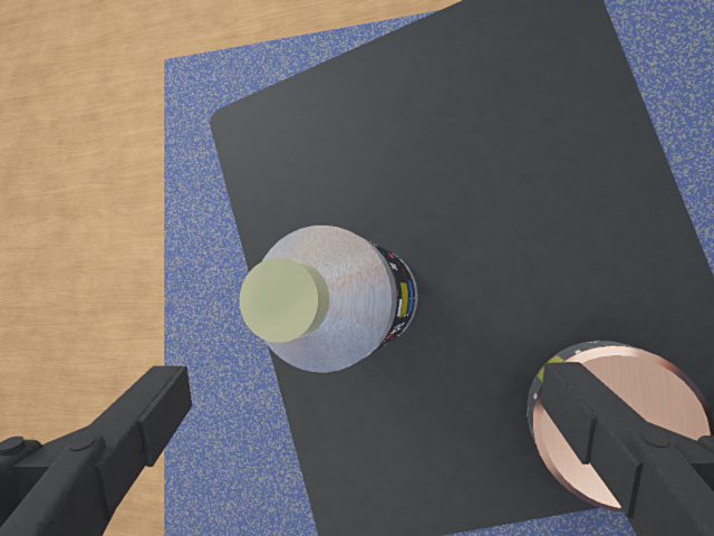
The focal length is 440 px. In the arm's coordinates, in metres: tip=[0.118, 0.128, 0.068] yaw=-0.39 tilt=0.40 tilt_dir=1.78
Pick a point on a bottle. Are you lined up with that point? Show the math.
Bottle: at (336, 295)
Where the gripper would land: (421, 334)
Error right in the picture: about -0.020 m
Error up in the picture: about 0.027 m
Picture right, in the arm's axes = (cos(yaw), sin(yaw)) = (cos(-0.39), sin(-0.39)) = (0.925, -0.380)
Picture up, in the arm's axes = (-sin(yaw), cos(yaw)) = (0.380, 0.925)
Move = error right * picture right + error up * picture up = -0.020 * (0.925, -0.380) + 0.027 * (0.380, 0.925) = (-0.008, 0.033) m
New position = tip + move = (0.118, 0.128) + (-0.008, 0.033) = (0.110, 0.161) m
Length of the move = sqrt((-0.008)^2 + 0.033^2) = 0.034 m
Lined up (within 0.02 m)? 0.034 >= 0.02, so no
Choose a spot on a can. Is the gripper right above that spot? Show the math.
Can: at (638, 388)
Where the gripper would land: (421, 334)
Error right in the picture: about 0.114 m
Error up in the picture: about -0.022 m
Picture right, in the arm's axes = (cos(yaw), sin(yaw)) = (cos(-0.39), sin(-0.39)) = (0.925, -0.380)
Picture up, in the arm's axes = (-sin(yaw), cos(yaw)) = (0.380, 0.925)
Move = error right * picture right + error up * picture up = 0.114 * (0.925, -0.380) + (-0.022) * (0.380, 0.925) = (0.097, -0.064) m
New position = tip + move = (0.118, 0.128) + (0.097, -0.064) = (0.215, 0.064) m
Length of the move = sqrt(0.097^2 + (-0.064)^2) = 0.116 m
Lined up (within 0.02 m)? 0.116 >= 0.02, so no
